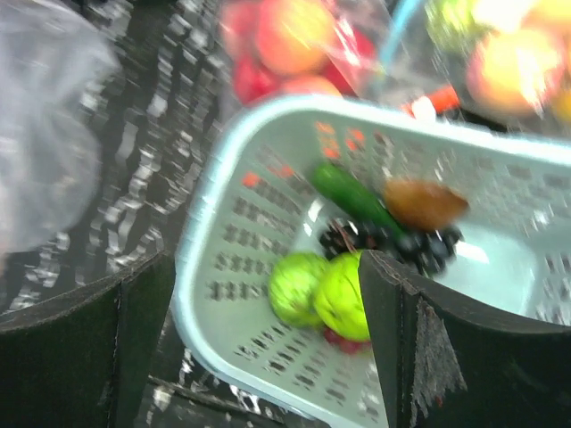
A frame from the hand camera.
Point to a green cucumber.
Answer:
(x=352, y=201)
